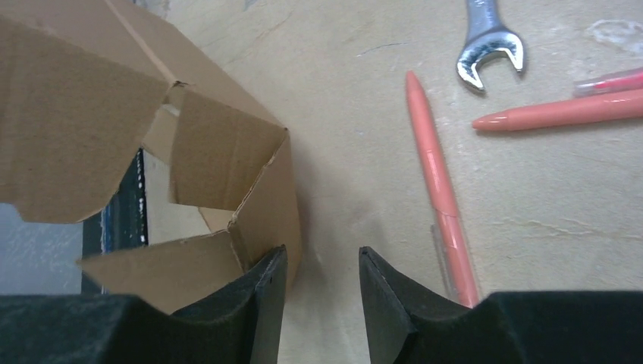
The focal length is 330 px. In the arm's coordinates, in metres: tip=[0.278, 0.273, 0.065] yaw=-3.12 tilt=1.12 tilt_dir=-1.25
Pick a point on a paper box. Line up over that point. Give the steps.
Paper box: at (112, 87)
Going straight down, the gripper lands at: (372, 249)
Offset right in the picture ≈ -0.018 m
Offset up in the picture ≈ 0.040 m
Picture right, in the arm's axes = (cos(yaw), sin(yaw)) = (cos(-3.12), sin(-3.12)) = (-1.000, -0.022)
Picture up, in the arm's axes = (-sin(yaw), cos(yaw)) = (0.022, -1.000)
Move = offset right × picture right + offset up × picture up = -0.018 × (-1.000, -0.022) + 0.040 × (0.022, -1.000) = (0.019, -0.040) m
New position = tip + move = (0.278, 0.273) + (0.019, -0.040) = (0.297, 0.233) m
Length of the move = √(0.019² + (-0.040)²) = 0.044 m
Lined up already (within 0.02 m)? 0.044 ≥ 0.02, so no
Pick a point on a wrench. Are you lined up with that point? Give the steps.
Wrench: at (492, 42)
Going straight down, the gripper lands at: (372, 249)
Offset right in the picture ≈ 0.076 m
Offset up in the picture ≈ 0.106 m
Picture right, in the arm's axes = (cos(yaw), sin(yaw)) = (cos(-3.12), sin(-3.12)) = (-1.000, -0.022)
Picture up, in the arm's axes = (-sin(yaw), cos(yaw)) = (0.022, -1.000)
Move = offset right × picture right + offset up × picture up = 0.076 × (-1.000, -0.022) + 0.106 × (0.022, -1.000) = (-0.074, -0.108) m
New position = tip + move = (0.278, 0.273) + (-0.074, -0.108) = (0.204, 0.165) m
Length of the move = √((-0.074)² + (-0.108)²) = 0.131 m
Lined up (within 0.02 m)? 0.131 ≥ 0.02, so no
